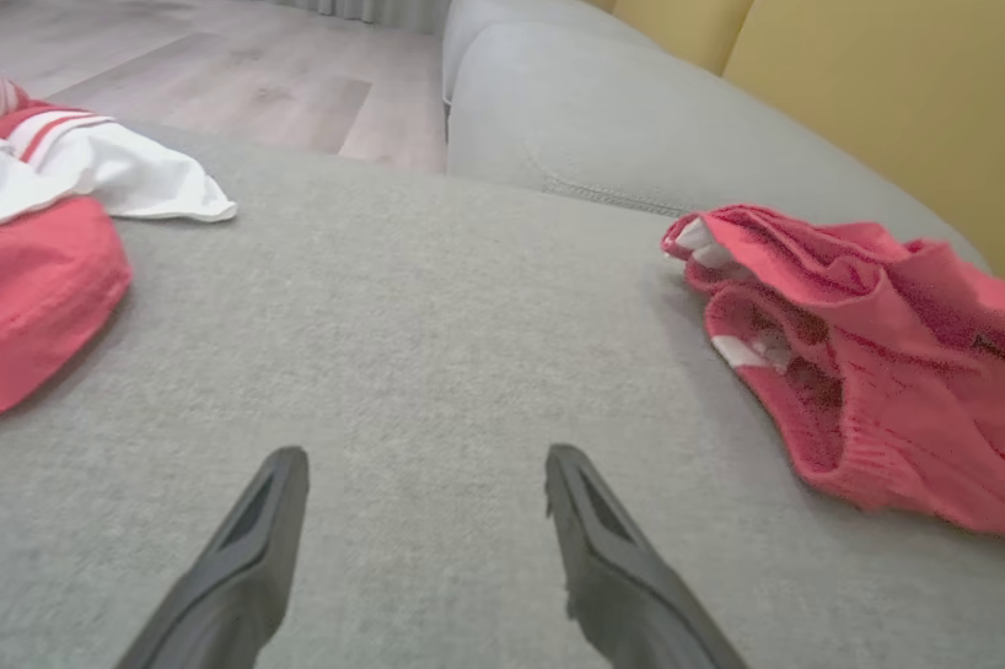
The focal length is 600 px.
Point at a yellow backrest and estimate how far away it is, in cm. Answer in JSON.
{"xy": [998, 66], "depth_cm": 70.4}
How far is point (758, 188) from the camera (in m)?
0.601
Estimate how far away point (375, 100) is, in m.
1.946
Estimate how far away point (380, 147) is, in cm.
158.5
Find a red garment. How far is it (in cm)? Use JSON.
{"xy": [949, 392], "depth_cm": 18.5}
